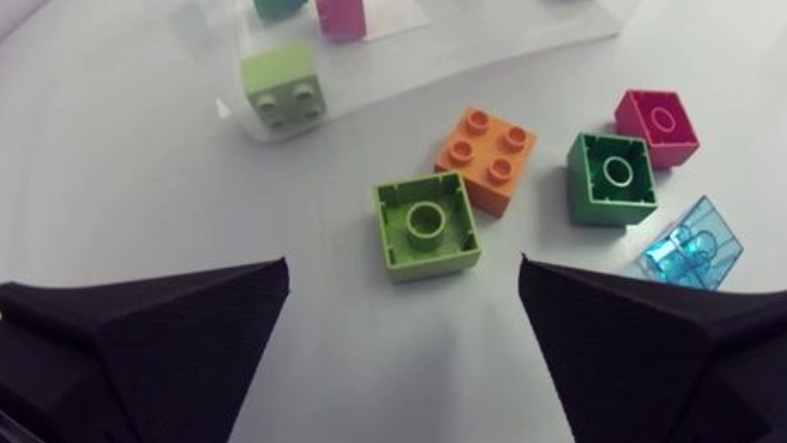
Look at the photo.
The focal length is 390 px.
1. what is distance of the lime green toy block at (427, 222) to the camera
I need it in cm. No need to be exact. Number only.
14
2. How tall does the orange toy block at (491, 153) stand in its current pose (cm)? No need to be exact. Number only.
2
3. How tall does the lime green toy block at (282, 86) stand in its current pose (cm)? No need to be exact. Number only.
5
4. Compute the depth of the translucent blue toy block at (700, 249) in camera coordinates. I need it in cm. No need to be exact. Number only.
12
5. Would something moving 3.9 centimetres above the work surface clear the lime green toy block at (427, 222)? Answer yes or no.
yes
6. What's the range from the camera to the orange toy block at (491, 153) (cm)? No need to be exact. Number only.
15
